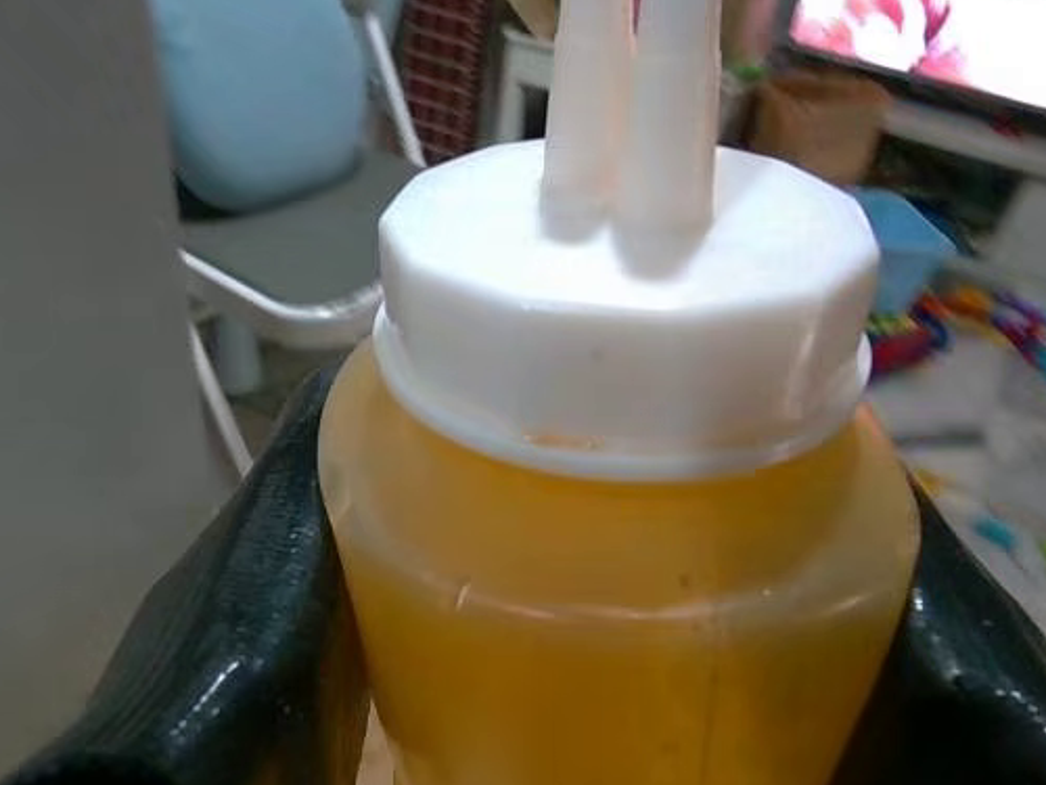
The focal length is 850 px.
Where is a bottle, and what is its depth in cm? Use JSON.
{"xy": [620, 503], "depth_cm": 5.7}
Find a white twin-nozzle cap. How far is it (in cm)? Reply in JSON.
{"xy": [609, 321], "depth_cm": 5.4}
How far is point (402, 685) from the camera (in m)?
0.06
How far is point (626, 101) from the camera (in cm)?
6.4
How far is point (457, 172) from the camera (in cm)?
7.3
